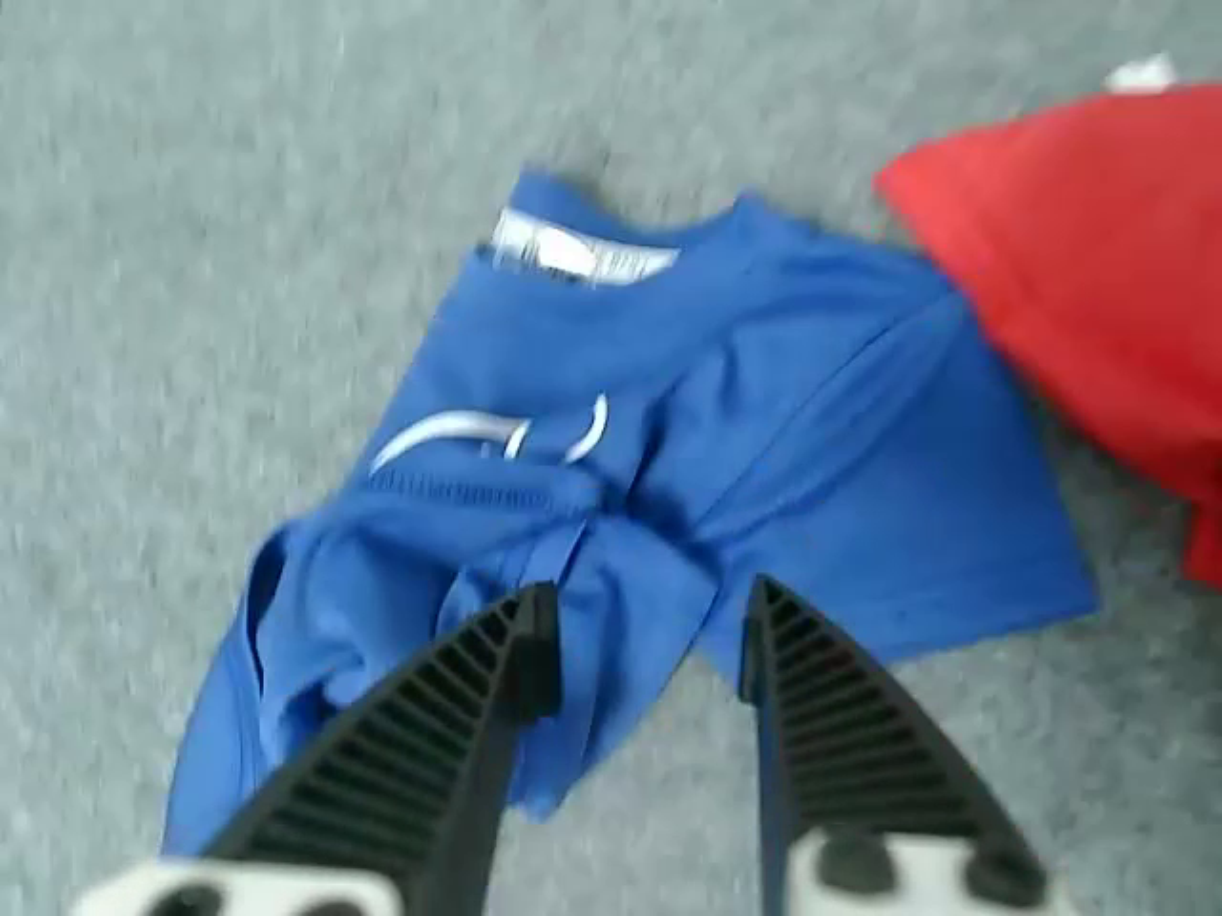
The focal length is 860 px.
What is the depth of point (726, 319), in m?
0.272
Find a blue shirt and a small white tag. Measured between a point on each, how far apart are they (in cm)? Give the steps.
Blue shirt: at (787, 405), depth ≈ 26.0 cm
Small white tag: at (527, 239), depth ≈ 28.3 cm
Difference across the image ≈ 9.8 cm
Depth difference = 28.3 − 26.0 = 2.3 cm
Straight-line distance = √(difference across the image² + depth difference²) = √(9.8² + 2.3²) = 10.1 cm
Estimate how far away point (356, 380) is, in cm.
32.0
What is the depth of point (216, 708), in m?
0.274
